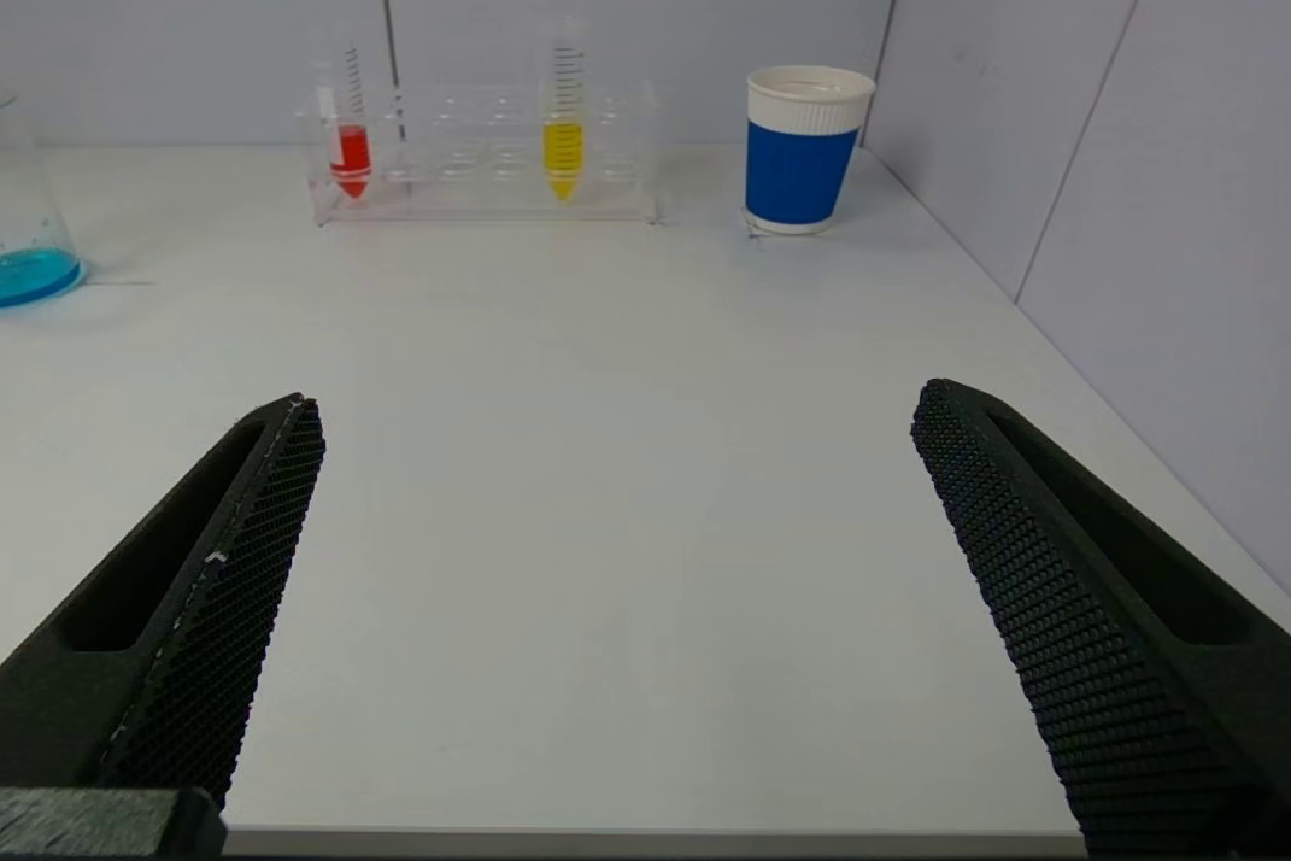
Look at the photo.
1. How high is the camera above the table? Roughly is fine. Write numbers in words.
twenty-two centimetres
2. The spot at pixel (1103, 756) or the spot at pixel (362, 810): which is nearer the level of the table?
the spot at pixel (362, 810)
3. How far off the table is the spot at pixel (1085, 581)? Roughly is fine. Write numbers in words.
fifteen centimetres
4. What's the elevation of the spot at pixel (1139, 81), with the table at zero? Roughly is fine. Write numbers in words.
thirteen centimetres
